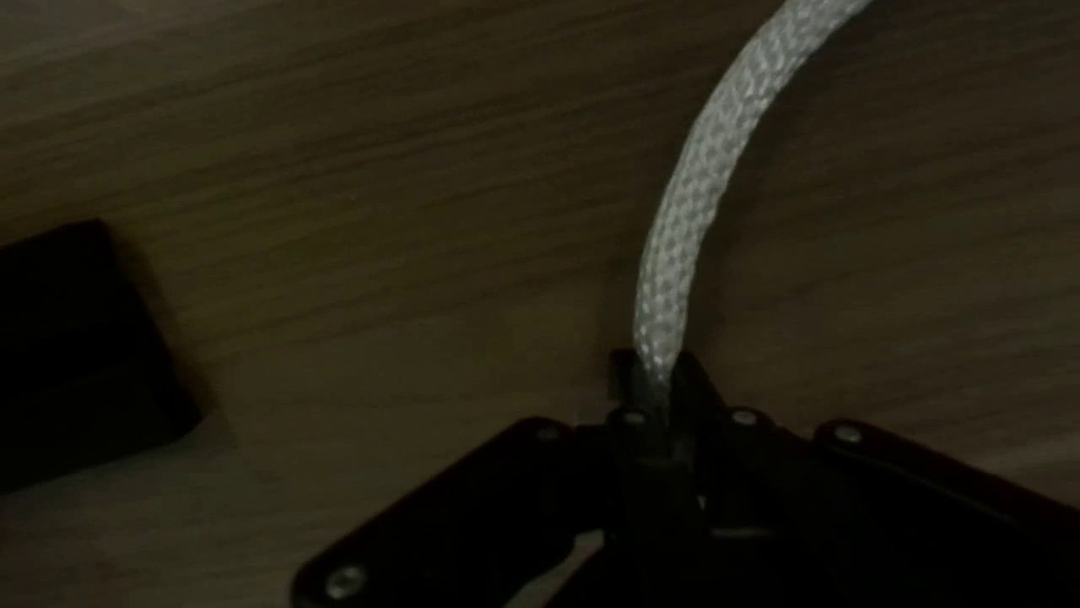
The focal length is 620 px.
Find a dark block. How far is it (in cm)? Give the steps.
Position in the image: (76, 355)
Endpoints: (36, 235), (105, 462)
Apparent size = sqrt((105 - 36)**2 + (462 - 235)**2) = 237 px
True size ~ 6.7 cm
Distance = focal length * true size / apparent size = 620 * 6.7 / 237 = 17.5 cm
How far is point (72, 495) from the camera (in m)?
0.200
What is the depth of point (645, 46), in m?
0.163
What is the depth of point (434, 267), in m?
0.180
